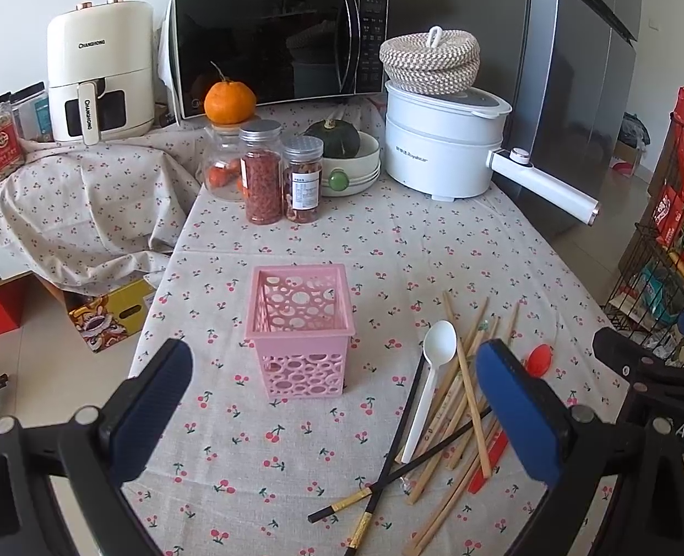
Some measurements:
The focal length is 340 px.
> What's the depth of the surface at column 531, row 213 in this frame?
Around 77 centimetres.
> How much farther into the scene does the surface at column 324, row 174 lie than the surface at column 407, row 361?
Depth difference is 17 centimetres.
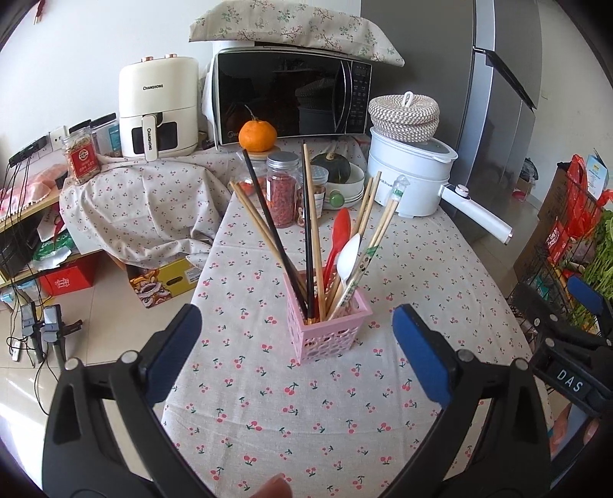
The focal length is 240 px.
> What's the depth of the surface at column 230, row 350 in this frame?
Around 28 centimetres.
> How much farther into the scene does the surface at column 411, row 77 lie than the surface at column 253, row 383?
Depth difference is 33 centimetres.
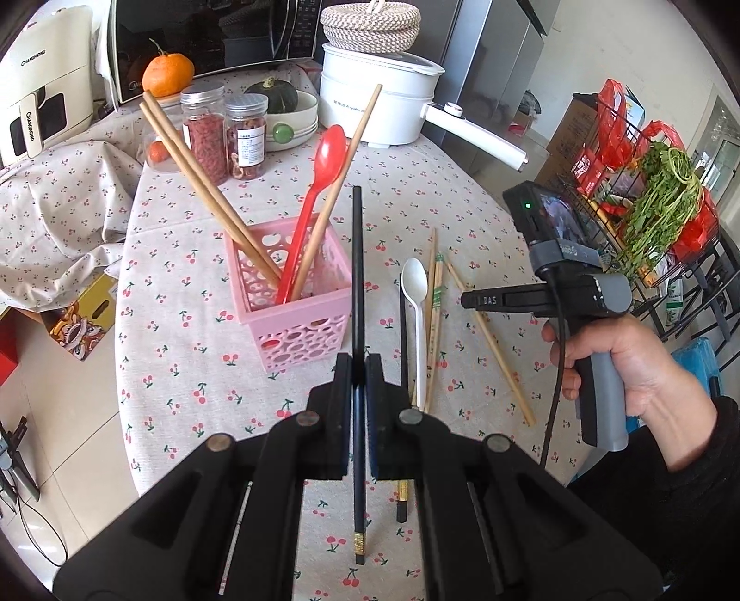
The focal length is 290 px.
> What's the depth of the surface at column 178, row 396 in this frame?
Around 19 centimetres.
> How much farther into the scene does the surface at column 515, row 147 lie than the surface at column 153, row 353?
Depth difference is 19 centimetres.
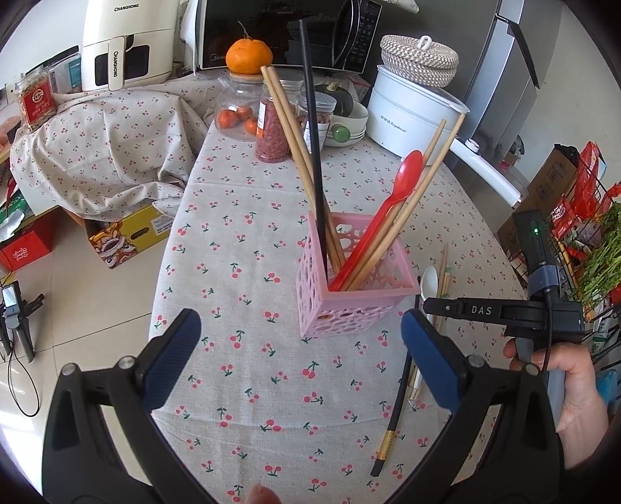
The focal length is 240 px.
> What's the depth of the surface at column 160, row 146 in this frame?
Around 44 centimetres.
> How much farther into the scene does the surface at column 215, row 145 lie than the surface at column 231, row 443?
Depth difference is 24 centimetres.
